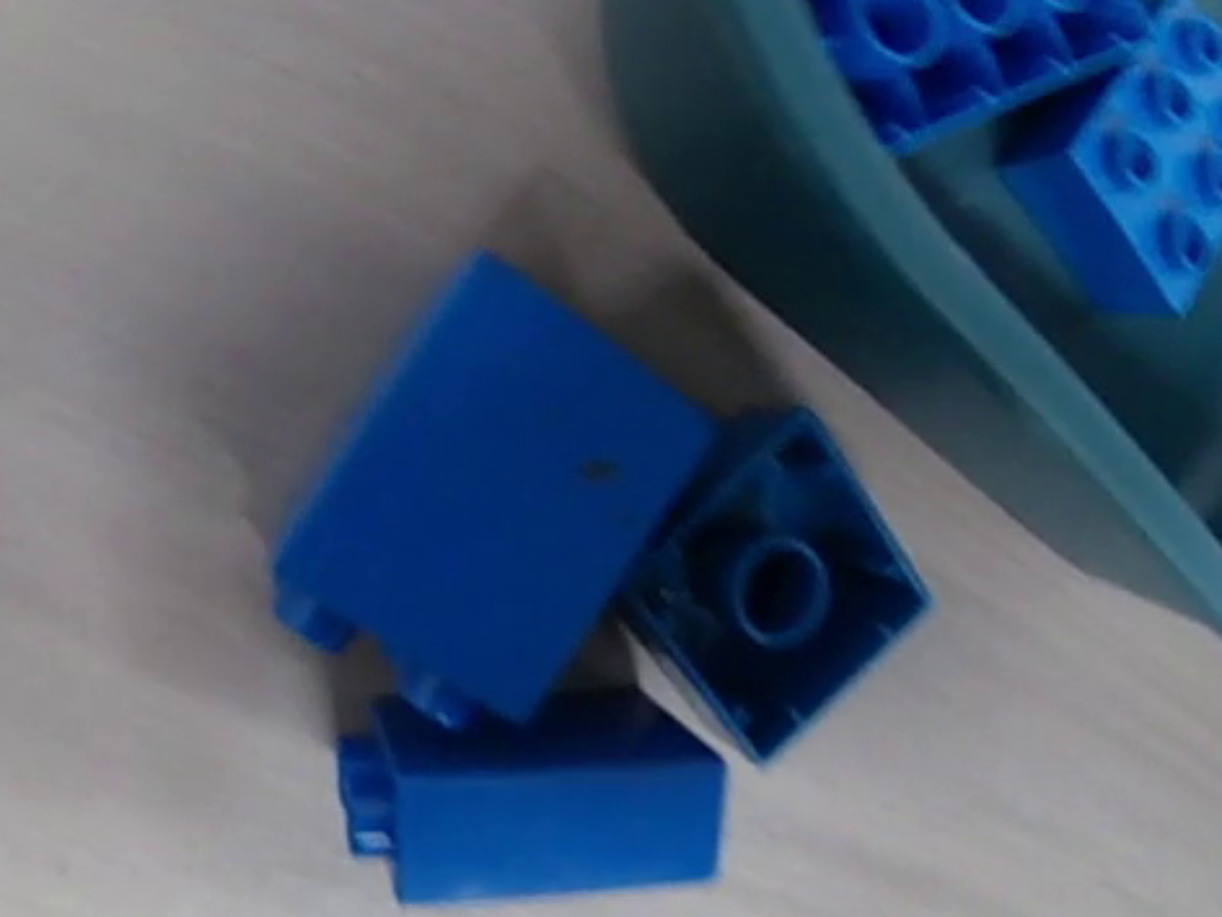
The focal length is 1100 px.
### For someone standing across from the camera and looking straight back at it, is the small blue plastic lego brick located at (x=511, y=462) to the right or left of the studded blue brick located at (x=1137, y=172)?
right

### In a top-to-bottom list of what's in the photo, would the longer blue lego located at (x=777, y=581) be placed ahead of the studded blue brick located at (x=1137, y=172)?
no

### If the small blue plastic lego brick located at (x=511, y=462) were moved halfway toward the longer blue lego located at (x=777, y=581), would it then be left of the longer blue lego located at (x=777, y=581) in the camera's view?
yes

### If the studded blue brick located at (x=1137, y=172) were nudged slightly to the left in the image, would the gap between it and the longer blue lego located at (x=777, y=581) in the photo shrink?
yes

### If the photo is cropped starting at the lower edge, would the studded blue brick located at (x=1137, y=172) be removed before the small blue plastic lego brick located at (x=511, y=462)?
no

